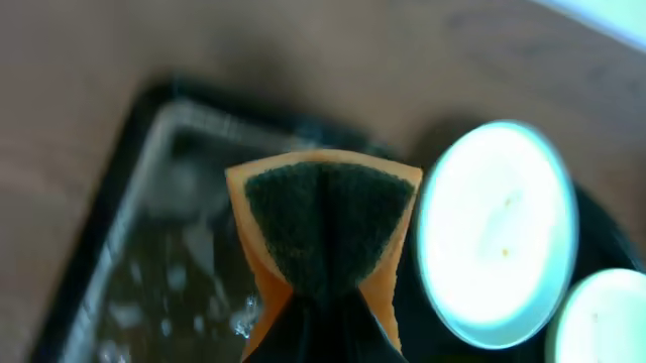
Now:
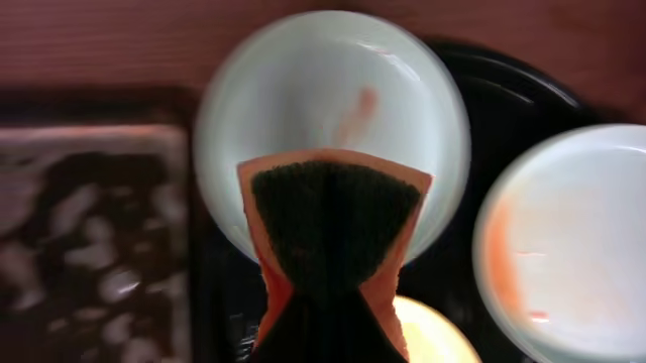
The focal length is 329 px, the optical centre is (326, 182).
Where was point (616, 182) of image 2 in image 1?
out of view
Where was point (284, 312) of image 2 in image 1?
on the gripper
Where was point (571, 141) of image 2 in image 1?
[628, 274]
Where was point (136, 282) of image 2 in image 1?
hidden
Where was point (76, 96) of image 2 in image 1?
[289, 117]
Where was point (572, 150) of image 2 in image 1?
[627, 281]
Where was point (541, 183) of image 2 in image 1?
[606, 299]
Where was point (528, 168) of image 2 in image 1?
[600, 286]
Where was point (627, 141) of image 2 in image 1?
out of view
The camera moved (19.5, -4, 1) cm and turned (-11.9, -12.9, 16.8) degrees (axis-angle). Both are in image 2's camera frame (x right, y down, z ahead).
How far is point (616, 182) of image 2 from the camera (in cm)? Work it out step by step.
In image 1: out of view, so can't triangulate
Estimated depth ≈ 25.4 cm
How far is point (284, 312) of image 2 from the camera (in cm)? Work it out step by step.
In image 1: it moves with the camera, so can't triangulate
Estimated depth ≈ 7.2 cm
